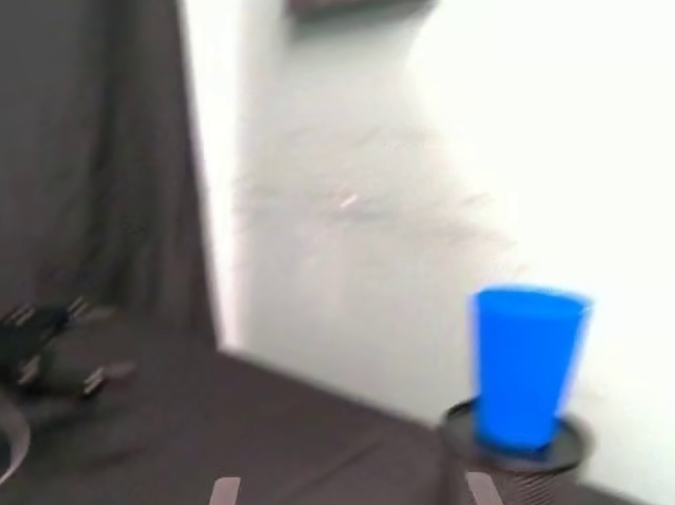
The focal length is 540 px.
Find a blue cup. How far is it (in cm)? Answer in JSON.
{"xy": [529, 328], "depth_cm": 27.6}
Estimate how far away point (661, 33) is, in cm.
57.9
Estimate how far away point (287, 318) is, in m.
1.07
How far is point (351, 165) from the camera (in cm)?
88.7
